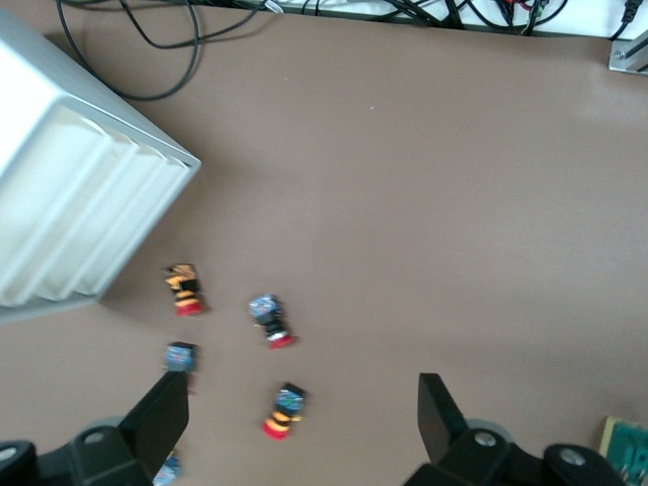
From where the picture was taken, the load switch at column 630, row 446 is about 0.51m away.
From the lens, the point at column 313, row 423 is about 0.59m away.
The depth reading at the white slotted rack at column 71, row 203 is 0.42m.
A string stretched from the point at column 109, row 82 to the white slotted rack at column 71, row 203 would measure 0.30m.
